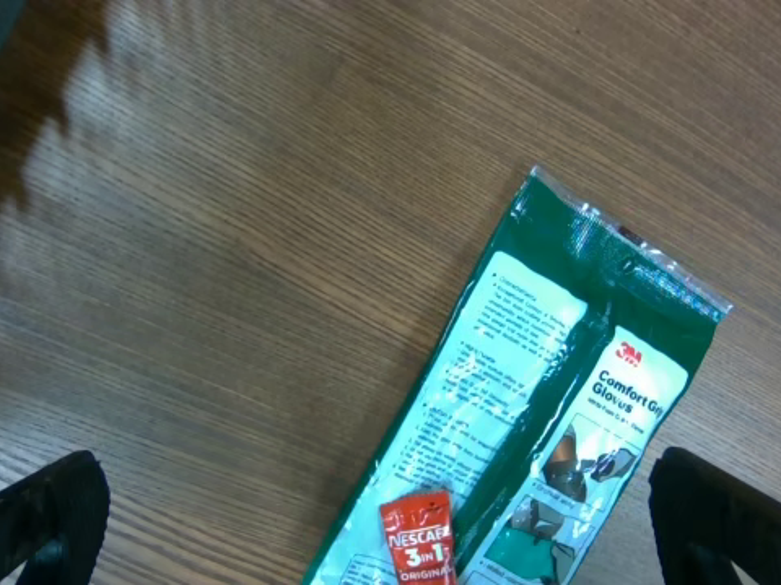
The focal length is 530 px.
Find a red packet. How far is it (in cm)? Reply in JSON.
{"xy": [415, 517], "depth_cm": 24.8}
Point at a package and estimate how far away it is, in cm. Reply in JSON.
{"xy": [560, 372], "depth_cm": 25.3}
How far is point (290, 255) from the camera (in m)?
0.242
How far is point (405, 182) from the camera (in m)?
0.249
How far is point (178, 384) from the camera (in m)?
0.239
